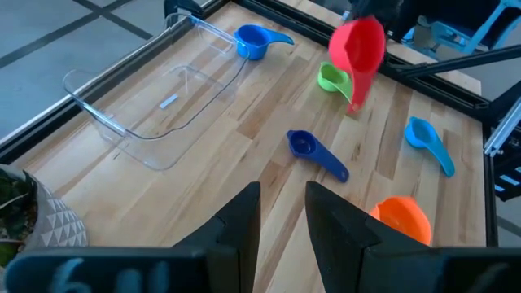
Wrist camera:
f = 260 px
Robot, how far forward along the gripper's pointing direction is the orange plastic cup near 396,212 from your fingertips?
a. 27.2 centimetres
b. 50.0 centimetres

a

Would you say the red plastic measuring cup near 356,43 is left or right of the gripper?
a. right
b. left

a

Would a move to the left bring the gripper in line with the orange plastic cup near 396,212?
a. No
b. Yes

a

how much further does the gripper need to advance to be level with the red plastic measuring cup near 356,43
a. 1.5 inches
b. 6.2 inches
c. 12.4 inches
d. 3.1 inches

c

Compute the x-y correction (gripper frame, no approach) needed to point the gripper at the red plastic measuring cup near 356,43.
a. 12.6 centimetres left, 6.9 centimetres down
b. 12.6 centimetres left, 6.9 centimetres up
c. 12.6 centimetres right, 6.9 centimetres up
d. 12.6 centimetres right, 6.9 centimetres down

c

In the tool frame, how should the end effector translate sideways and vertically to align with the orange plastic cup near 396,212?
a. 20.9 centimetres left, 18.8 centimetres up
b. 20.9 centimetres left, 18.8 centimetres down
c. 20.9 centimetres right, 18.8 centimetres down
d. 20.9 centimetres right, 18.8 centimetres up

c

